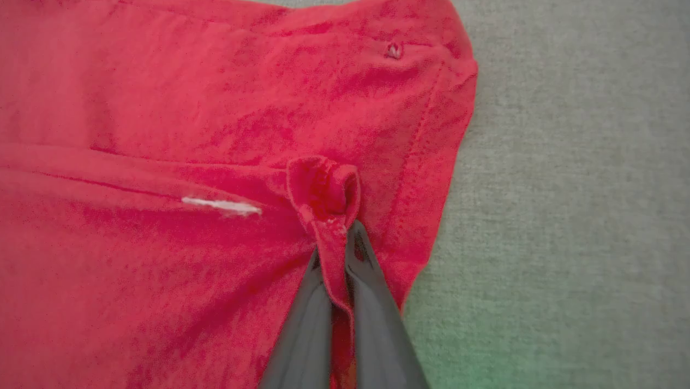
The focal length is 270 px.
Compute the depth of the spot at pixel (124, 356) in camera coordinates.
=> 89 millimetres
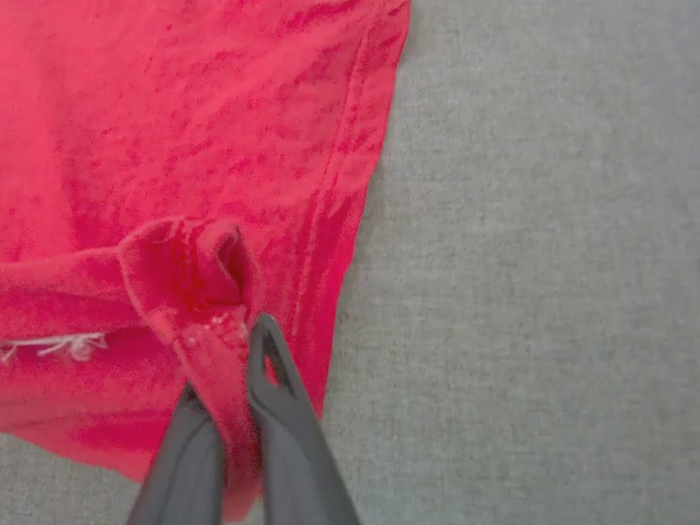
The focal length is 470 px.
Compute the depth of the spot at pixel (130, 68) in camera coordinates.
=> 197 millimetres
